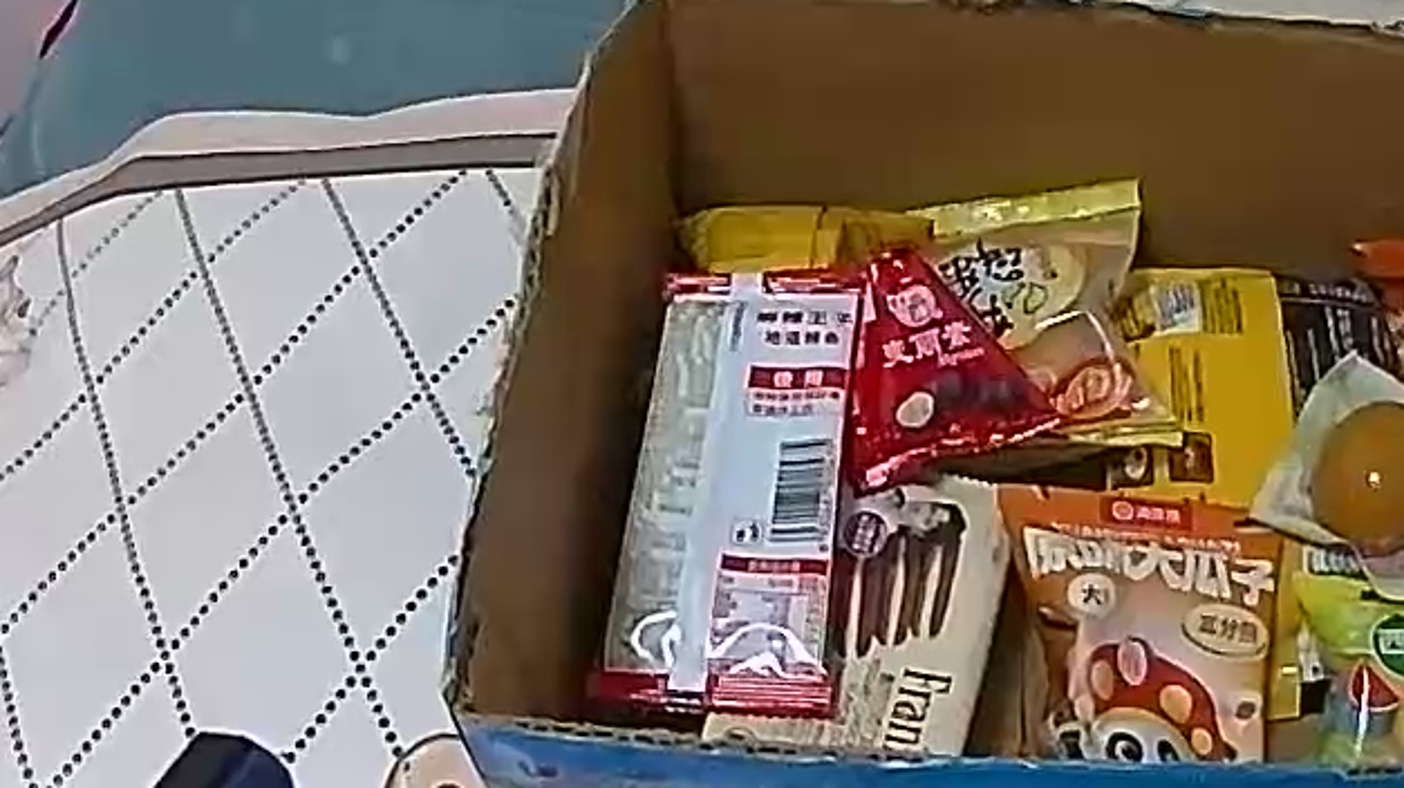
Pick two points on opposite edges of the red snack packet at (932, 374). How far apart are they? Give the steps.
True size ~ 5.8 cm
Edge pixels: (895, 250), (958, 460)
Size in pixels = sqrt((958 - 895)**2 + (460 - 250)**2) = 219 px
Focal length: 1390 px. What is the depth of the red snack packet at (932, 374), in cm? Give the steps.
Depth = focal length * true size / size in pixels = 1390 * 5.8 / 219 = 36.8 cm
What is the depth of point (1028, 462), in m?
0.388
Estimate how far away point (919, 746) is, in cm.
31.6
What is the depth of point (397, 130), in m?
0.513
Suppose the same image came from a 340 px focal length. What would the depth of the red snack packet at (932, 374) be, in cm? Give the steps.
Depth = focal length * true size / size in pixels = 340 * 5.8 / 219 = 9.0 cm
